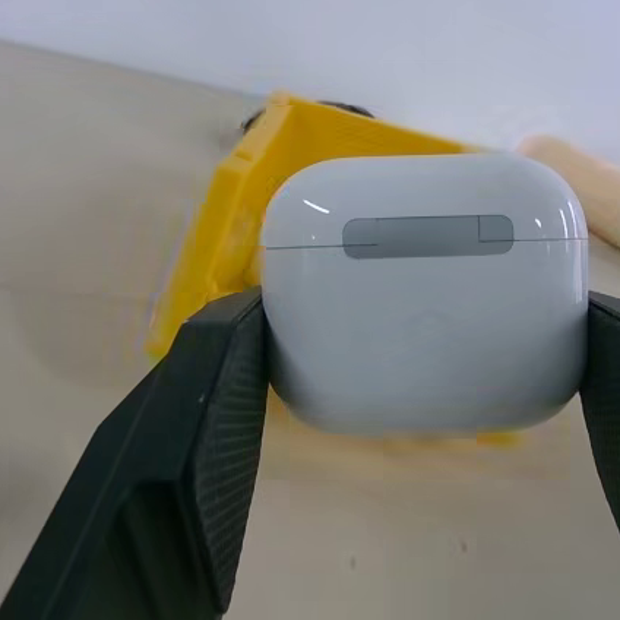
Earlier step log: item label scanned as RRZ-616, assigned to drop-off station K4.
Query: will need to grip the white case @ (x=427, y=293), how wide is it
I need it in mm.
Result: 50 millimetres
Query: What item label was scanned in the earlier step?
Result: The scanned item label was RRZ-616.
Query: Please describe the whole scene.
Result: A black gripper holds a shiny white case with rounded corners and a grey strip across its upper part. Behind it, a yellow plastic container sits on a pale beige surface, with a tan object at the right edge. A plain pale wall fills the top of the view.
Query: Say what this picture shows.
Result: The picture shows a black gripper holding a glossy white case in front of a yellow container on a beige surface.
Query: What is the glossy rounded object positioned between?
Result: Two black gripper fingers.
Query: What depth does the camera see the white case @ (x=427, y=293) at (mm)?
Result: 87 millimetres
